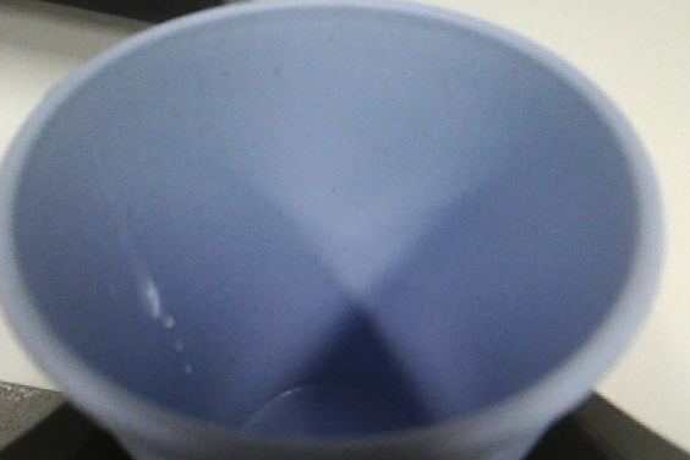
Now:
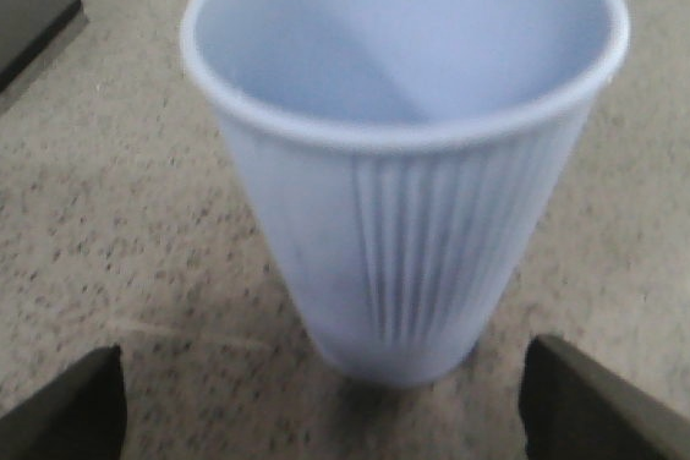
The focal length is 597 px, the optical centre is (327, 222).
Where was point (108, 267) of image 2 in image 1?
out of view
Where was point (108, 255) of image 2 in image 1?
out of view
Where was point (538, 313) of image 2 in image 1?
out of view
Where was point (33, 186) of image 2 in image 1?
out of view
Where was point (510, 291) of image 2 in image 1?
out of view
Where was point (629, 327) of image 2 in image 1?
out of view
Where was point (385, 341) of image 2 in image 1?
out of view
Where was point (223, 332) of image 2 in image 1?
out of view
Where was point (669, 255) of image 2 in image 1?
out of view
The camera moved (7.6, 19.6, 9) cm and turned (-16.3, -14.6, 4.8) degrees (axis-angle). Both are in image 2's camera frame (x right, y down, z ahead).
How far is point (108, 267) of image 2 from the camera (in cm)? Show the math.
Same point in image 1: out of view, so can't triangulate
Depth by eye ≈ 21.4 cm
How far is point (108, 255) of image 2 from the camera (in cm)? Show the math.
Same point in image 1: out of view, so can't triangulate
Depth by eye ≈ 21.8 cm
